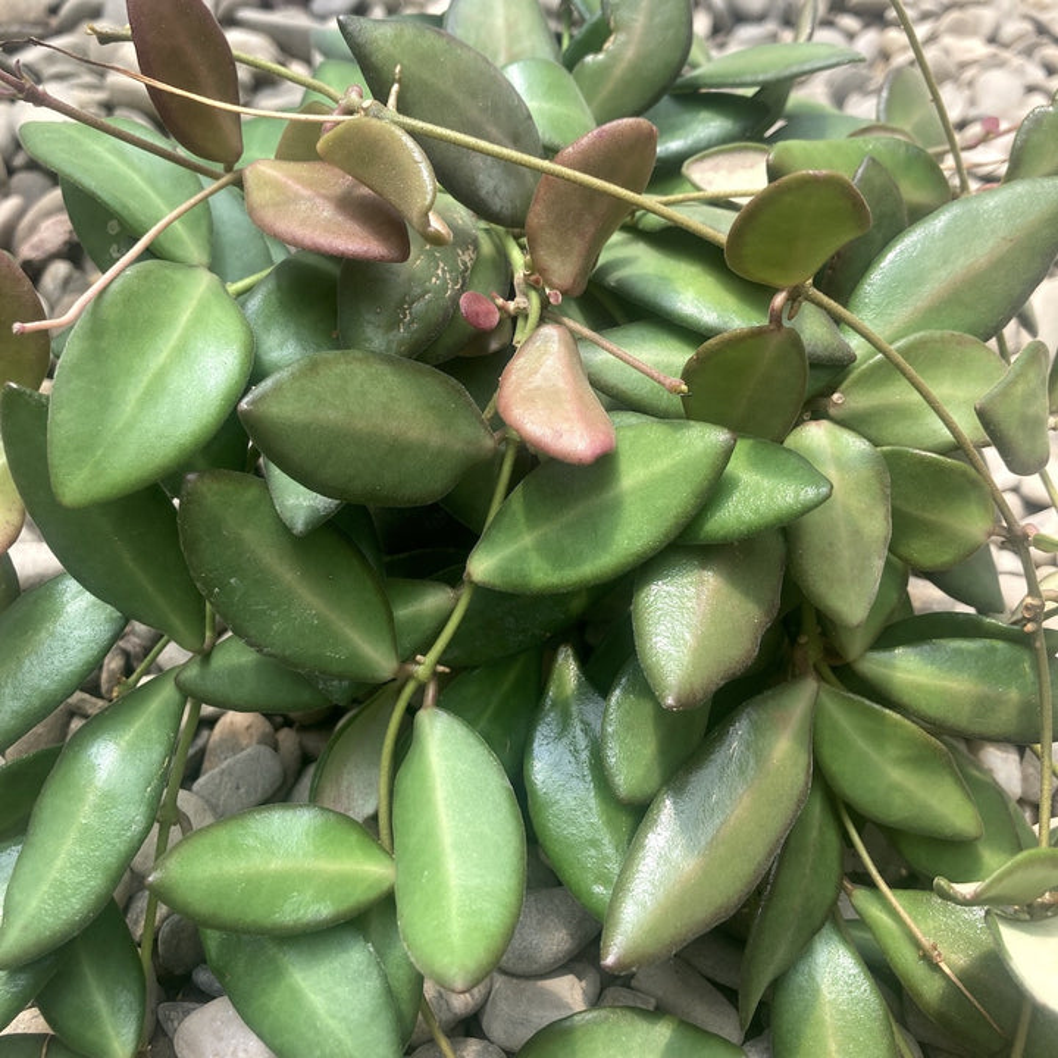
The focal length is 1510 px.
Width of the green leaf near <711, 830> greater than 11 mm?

Yes.

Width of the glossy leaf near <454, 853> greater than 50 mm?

No.

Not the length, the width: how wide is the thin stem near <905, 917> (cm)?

It measures about 0.2 cm.

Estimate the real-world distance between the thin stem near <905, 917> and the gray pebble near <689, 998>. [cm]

I'd say 5.1 cm.

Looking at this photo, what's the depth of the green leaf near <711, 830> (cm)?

Close to 28.1 cm.

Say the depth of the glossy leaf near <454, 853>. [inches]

Around 10.7 in.

